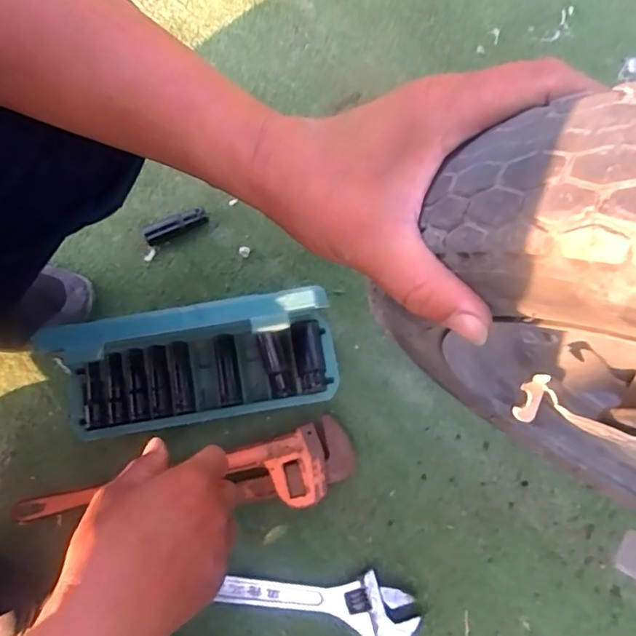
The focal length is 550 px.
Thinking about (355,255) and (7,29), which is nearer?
(355,255)

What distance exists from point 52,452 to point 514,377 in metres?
0.51

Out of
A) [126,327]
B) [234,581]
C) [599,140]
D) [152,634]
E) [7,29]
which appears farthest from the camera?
[234,581]

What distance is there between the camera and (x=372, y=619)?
56.1 cm

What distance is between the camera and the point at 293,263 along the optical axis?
0.65m

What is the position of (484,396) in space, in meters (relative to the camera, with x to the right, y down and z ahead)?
(0.129, 0.061, 0.424)

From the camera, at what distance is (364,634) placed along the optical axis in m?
0.56

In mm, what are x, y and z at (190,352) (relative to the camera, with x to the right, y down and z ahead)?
(-143, 39, 614)

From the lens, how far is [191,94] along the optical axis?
25.8 centimetres

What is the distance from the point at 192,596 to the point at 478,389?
0.800 ft

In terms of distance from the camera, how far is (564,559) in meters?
0.59

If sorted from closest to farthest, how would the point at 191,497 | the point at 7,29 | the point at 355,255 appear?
the point at 355,255
the point at 7,29
the point at 191,497

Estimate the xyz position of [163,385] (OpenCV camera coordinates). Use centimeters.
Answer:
(-16.9, 7.4, 59.9)

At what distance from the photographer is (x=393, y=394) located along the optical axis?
0.62 metres

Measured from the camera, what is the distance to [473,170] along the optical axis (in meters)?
0.21

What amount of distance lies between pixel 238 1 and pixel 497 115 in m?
0.67

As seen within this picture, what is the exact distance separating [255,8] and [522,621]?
0.82 metres

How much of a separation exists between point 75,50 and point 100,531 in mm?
254

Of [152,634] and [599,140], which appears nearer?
[599,140]

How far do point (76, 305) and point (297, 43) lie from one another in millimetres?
444

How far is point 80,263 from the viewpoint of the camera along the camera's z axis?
0.67 meters

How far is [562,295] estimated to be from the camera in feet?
0.60

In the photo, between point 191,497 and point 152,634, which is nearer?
point 152,634
